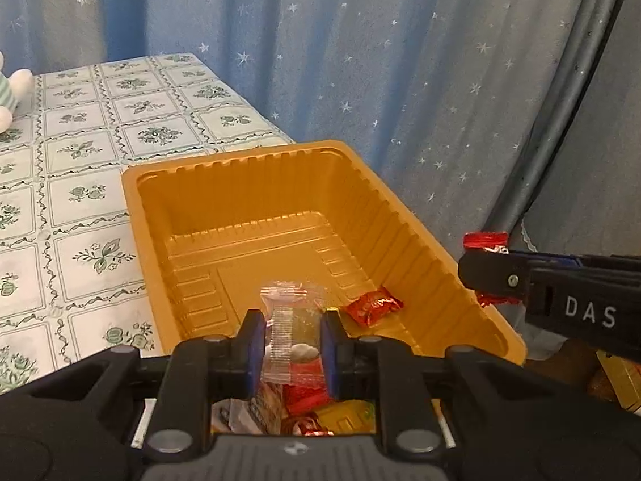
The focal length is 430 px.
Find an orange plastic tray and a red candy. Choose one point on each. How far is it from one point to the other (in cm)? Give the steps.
Orange plastic tray: pixel (226, 225), depth ~ 38.8 cm
Red candy: pixel (374, 304), depth ~ 31.9 cm
Gap across the image ~ 13.8 cm
Depth gap = 38.8 - 31.9 = 6.9 cm
Straight-line distance = sqrt(gap across the image**2 + depth gap**2) = sqrt(13.8**2 + 6.9**2) = 15.4 cm
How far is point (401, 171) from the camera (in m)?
1.206
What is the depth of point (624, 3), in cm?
69.5
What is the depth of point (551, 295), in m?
0.110
